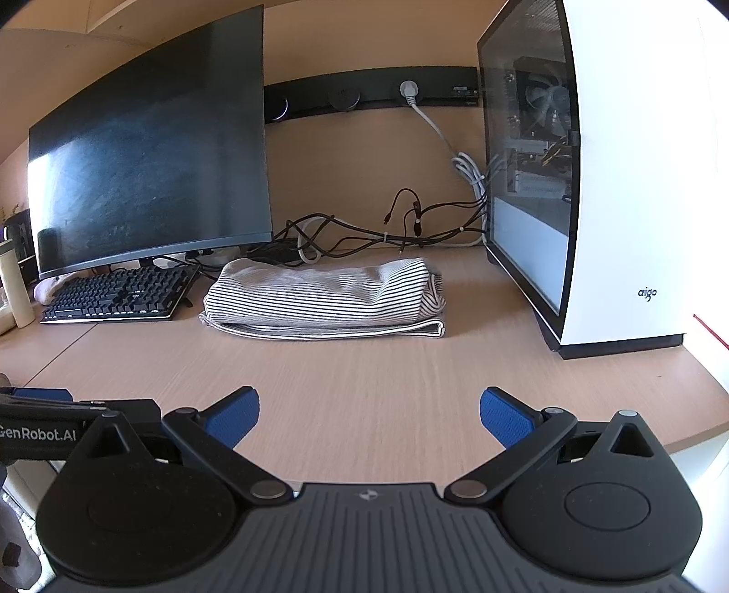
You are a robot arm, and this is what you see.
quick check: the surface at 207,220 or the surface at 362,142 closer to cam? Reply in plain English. The surface at 207,220, by the look of it.
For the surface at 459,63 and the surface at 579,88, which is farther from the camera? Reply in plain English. The farther one is the surface at 459,63.
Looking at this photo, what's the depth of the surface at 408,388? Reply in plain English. Depth: 31.2 cm.
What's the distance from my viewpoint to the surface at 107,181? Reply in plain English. Looks like 50.3 cm.
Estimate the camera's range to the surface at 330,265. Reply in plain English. Roughly 64.5 cm from the viewpoint.
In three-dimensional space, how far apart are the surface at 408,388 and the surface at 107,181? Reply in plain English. Roughly 67.6 cm in a straight line.
